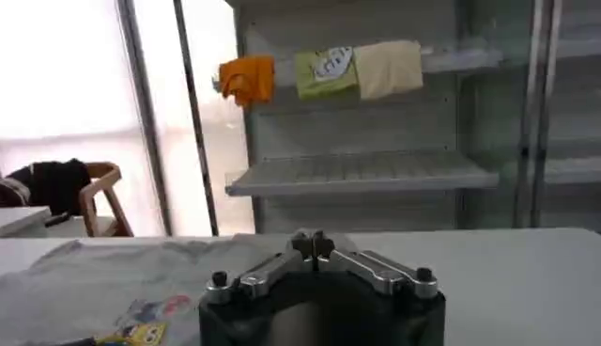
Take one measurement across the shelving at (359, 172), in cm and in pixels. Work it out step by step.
Real size ≈ 85.4 cm
Edge pixels: (242, 177), (481, 168)
Size in the image = sqrt((481 - 242)^2 + (177 - 168)^2) = 239 px
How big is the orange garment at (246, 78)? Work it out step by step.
Real size ≈ 15.2 cm
Edge pixels: (246, 57), (246, 106)
Size in the image = 106 - 57 = 49 px
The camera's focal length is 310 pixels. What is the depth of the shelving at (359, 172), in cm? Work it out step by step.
Depth = focal length * real size / size in the image = 310 * 85.4 / 239 = 110.8 cm
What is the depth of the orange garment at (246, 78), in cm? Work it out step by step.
Depth = focal length * real size / size in the image = 310 * 15.2 / 49 = 96.2 cm
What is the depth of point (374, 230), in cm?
141.1
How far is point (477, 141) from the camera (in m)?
1.122
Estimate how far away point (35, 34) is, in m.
1.755
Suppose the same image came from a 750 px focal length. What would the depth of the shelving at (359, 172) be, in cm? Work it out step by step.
Depth = focal length * real size / size in the image = 750 * 85.4 / 239 = 268.0 cm
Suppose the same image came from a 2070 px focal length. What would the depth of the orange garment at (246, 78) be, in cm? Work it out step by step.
Depth = focal length * real size / size in the image = 2070 * 15.2 / 49 = 642.1 cm
